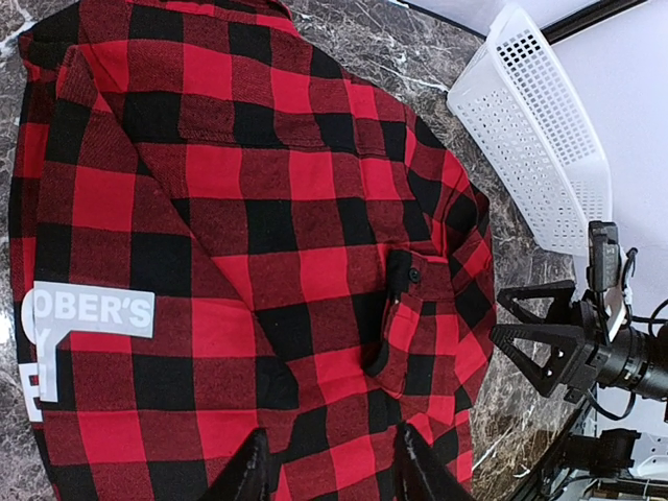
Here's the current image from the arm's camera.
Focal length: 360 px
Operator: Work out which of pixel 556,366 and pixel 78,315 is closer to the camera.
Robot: Pixel 78,315
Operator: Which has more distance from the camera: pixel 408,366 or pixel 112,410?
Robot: Pixel 408,366
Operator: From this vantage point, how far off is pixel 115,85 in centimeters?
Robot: 19.4 cm
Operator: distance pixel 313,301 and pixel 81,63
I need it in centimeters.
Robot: 22.1 cm
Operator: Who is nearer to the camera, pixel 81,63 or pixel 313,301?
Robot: Pixel 81,63
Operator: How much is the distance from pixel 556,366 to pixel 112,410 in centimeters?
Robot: 32.0 cm
